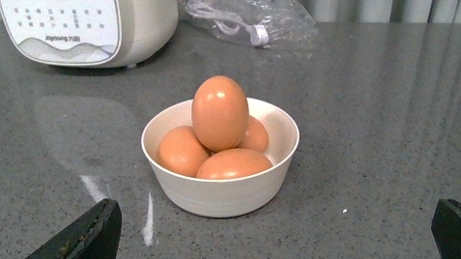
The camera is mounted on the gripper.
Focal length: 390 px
Along the line the hand is pointing, how far ahead of the fingertips does the bowl located at 218,194 lie? Tell me briefly.
=> Close to 12.2 centimetres.
Tell me the sideways offset of the bowl located at 218,194 relative to the end effector. Tell me briefly.
=> Probably 2.1 centimetres left.
